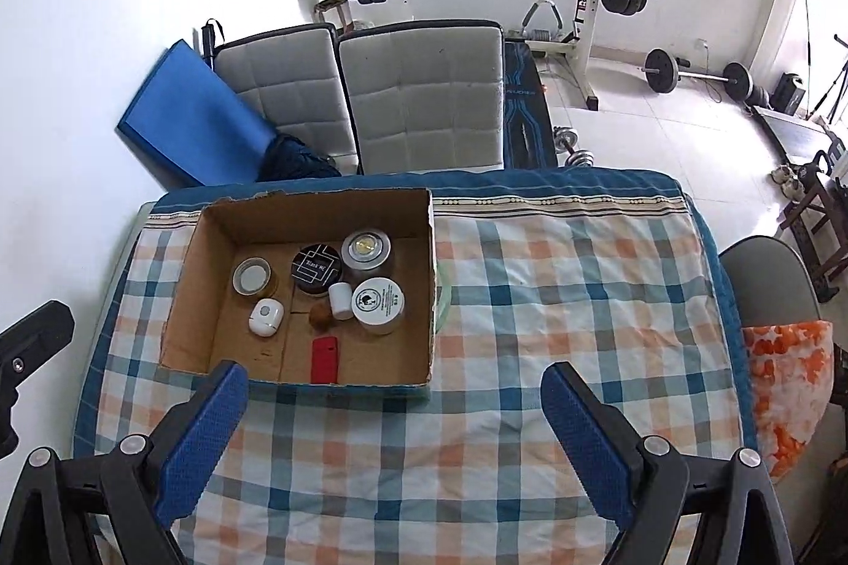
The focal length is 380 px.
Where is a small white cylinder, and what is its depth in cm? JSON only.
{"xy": [339, 295], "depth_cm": 47.1}
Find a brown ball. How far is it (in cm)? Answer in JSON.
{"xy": [319, 317], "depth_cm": 46.6}
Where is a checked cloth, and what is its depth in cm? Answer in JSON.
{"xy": [452, 494], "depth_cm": 35.4}
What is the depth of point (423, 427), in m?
0.399
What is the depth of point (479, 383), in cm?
41.8
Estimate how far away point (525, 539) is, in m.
0.313
